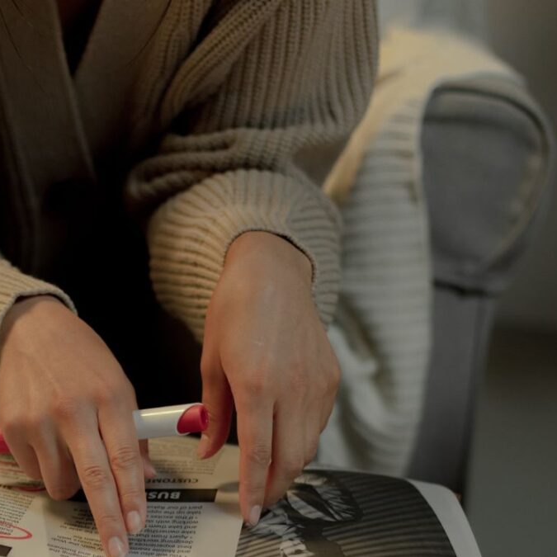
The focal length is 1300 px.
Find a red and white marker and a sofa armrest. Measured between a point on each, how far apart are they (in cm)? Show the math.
Red and white marker: at (142, 425), depth ≈ 77.1 cm
Sofa armrest: at (474, 245), depth ≈ 116.1 cm
Gap in the image plane ≈ 32.5 cm
Depth gap = 116.1 − 77.1 = 39.0 cm
Straight-line distance = √(gap in the image plane² + depth gap²) = √(32.5² + 39.0²) = 50.8 cm
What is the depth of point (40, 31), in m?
0.902
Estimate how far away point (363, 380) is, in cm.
112.3
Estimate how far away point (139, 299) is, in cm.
108.6
